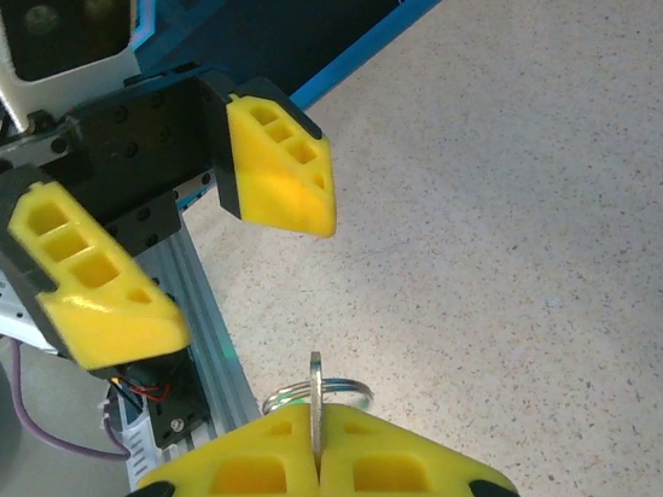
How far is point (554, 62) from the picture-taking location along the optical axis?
0.541 meters

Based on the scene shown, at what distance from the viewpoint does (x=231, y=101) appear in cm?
18.4

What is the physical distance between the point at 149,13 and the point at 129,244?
1.758ft

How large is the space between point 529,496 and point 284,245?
0.365 meters

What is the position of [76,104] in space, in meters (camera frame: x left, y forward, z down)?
(0.094, 0.170, -0.053)

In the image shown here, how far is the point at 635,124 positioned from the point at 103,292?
1.632 ft

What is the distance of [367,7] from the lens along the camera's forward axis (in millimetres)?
744

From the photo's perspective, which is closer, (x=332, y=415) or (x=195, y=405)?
(x=332, y=415)

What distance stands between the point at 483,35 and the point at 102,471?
0.714 metres

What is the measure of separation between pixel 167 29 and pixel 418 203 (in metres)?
0.416

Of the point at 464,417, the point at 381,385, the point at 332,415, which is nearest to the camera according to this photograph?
the point at 332,415

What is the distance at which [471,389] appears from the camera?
0.397 m

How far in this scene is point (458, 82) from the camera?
23.39 inches

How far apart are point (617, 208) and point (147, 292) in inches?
16.62

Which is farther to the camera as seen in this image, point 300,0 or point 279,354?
point 300,0

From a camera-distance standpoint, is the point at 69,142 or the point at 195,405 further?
the point at 195,405

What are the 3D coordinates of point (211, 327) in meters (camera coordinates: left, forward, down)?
(0.145, 0.568, 0.096)

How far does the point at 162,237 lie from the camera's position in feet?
0.696

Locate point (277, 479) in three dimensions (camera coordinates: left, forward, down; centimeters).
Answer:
(0.8, 7.2, 3.6)

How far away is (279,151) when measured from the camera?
177 mm

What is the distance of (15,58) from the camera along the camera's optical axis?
13.7cm

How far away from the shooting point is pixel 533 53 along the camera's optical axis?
1.848 feet

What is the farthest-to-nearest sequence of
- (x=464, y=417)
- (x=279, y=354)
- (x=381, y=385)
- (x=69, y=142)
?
(x=279, y=354) → (x=381, y=385) → (x=464, y=417) → (x=69, y=142)
